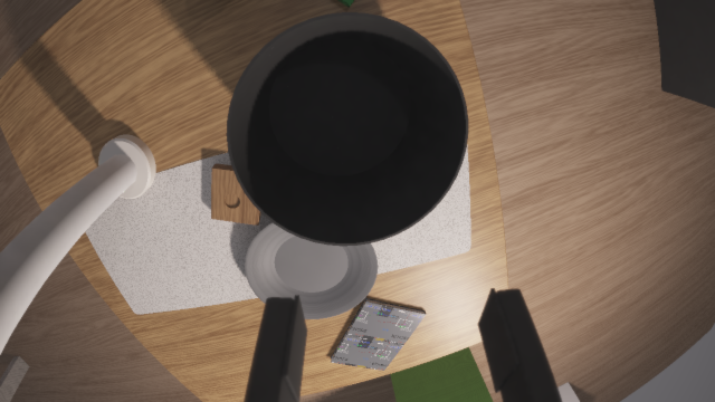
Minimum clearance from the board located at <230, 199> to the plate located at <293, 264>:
0.9 cm
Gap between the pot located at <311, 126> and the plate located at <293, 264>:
4.3 cm
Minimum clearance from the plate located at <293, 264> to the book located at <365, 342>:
2.3 cm
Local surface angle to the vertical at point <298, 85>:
90°
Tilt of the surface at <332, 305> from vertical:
61°
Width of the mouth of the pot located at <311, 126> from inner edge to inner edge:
20.3 cm
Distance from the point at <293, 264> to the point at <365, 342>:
21.8 cm
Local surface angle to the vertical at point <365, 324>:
90°
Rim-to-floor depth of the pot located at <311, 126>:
13.9 cm
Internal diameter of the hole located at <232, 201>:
2.2 cm
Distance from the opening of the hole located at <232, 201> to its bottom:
0.3 cm
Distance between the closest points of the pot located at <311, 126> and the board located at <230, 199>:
3.4 cm
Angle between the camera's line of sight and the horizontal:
63°
